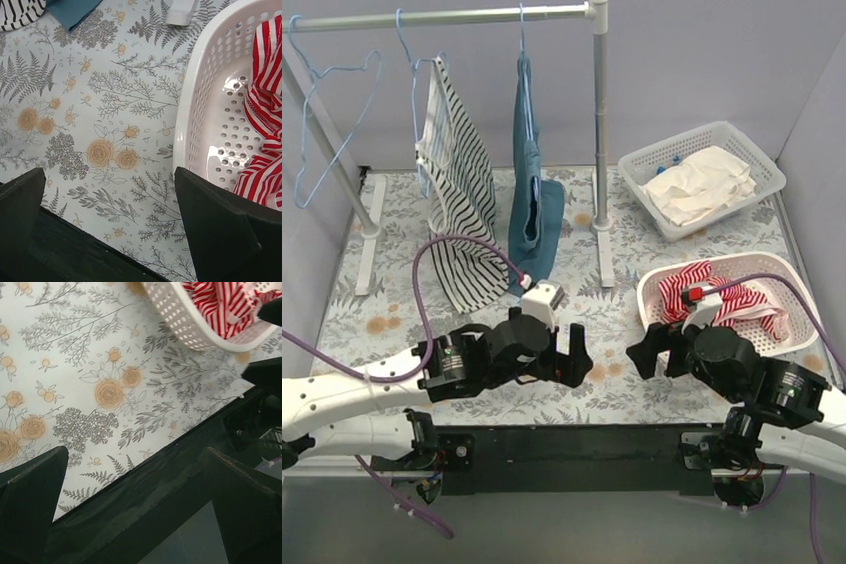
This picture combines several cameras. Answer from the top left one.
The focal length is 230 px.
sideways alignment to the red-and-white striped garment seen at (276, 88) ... right: 15.9 cm
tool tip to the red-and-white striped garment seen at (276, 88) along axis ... 10.1 cm
